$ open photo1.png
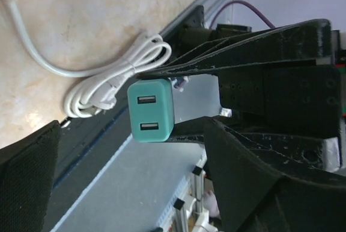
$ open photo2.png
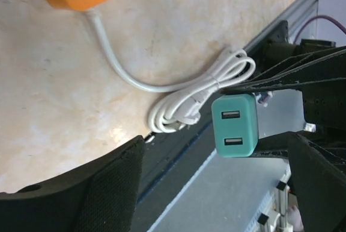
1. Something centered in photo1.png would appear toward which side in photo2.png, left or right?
right
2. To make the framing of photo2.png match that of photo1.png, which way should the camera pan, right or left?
right
